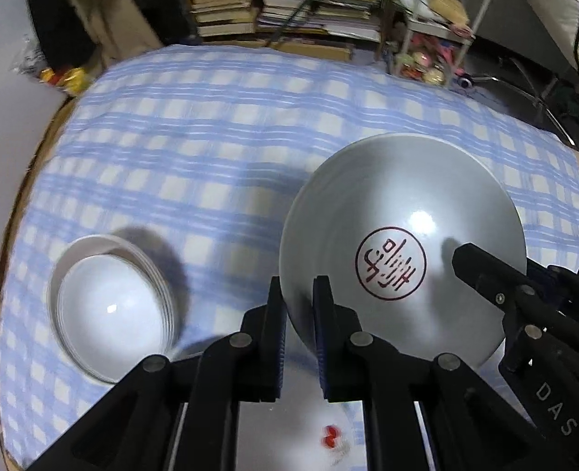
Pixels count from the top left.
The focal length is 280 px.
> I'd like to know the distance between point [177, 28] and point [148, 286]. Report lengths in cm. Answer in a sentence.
distance from point [177, 28] to point [148, 286] is roughly 104.5 cm
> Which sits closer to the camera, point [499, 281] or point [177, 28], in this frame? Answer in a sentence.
Comparing point [499, 281] with point [177, 28], the nearer to the camera is point [499, 281].
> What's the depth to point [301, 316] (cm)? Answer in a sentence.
In camera coordinates, point [301, 316] has a depth of 11.7 cm.
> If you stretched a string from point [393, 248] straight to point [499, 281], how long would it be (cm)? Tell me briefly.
Straight-line distance, point [393, 248] to point [499, 281]: 6.4 cm.
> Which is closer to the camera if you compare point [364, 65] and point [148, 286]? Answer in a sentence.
Of point [364, 65] and point [148, 286], the one in front from the camera's view is point [148, 286].
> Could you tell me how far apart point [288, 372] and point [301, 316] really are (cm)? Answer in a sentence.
The vector from point [288, 372] to point [301, 316] has a length of 13.7 cm.
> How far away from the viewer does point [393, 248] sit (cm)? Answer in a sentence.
The estimated depth of point [393, 248] from the camera is 15.0 cm.
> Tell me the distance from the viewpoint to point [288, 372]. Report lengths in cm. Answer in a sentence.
The depth at point [288, 372] is 22.5 cm.
